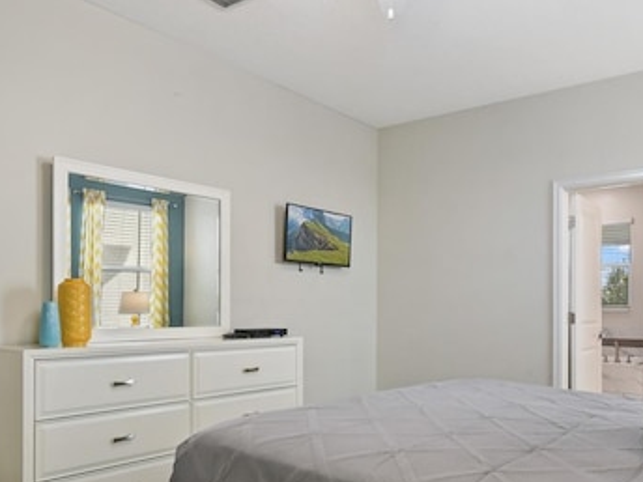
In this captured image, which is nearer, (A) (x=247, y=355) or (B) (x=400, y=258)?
(A) (x=247, y=355)

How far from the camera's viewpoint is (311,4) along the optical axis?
119 inches

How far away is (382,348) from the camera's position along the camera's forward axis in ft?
15.5

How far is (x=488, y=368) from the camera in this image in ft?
13.4

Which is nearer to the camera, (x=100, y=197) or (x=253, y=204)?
(x=100, y=197)

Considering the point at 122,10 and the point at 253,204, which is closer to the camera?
the point at 122,10

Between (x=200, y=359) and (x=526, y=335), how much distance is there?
2331 mm

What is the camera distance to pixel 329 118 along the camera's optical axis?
4.56 meters

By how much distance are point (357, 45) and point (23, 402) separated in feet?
8.43

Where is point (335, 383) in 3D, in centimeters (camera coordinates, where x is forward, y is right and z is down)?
(436, 13, 115)

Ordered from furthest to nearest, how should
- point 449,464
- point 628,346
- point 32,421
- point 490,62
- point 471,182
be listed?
1. point 628,346
2. point 471,182
3. point 490,62
4. point 32,421
5. point 449,464

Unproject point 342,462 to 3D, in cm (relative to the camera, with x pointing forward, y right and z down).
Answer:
(137, 6, 57)

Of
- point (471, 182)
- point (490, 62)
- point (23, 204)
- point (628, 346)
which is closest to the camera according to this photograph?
point (23, 204)

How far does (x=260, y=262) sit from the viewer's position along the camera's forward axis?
12.8ft

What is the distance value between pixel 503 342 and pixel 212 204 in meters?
2.31

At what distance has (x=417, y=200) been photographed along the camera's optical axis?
463 centimetres

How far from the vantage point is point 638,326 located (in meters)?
7.11

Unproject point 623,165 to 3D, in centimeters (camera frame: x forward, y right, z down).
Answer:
(356, 203, -50)

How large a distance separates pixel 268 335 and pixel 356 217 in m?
1.58

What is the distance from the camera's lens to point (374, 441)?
151 centimetres

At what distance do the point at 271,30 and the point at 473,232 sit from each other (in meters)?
2.08

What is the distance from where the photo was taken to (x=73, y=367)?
2.51 metres

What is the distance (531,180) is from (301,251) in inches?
69.8
